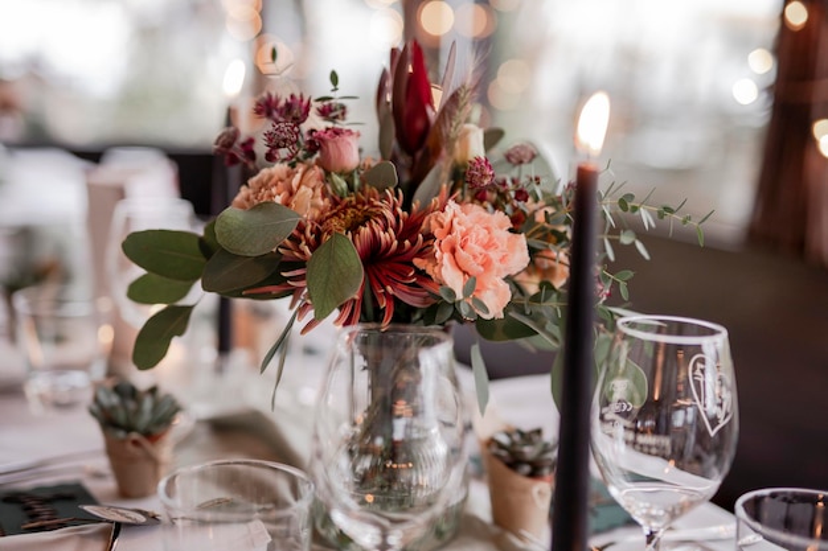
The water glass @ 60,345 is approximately 7.5 cm in width.
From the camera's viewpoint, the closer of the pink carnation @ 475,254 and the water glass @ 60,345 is the pink carnation.
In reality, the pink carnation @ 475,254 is 6.8 cm wide.
